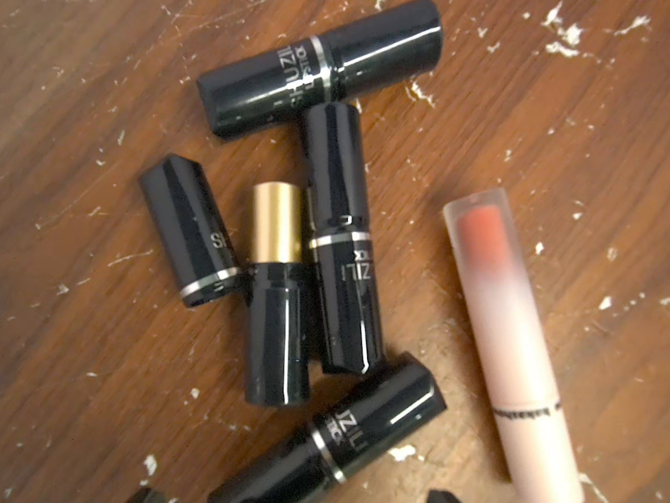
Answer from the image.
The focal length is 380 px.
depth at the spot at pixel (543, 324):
0.142 meters
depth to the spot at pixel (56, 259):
0.122 meters
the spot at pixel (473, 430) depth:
0.135 meters
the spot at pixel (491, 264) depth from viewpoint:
0.126 meters
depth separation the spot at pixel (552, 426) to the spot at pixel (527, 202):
0.026 meters
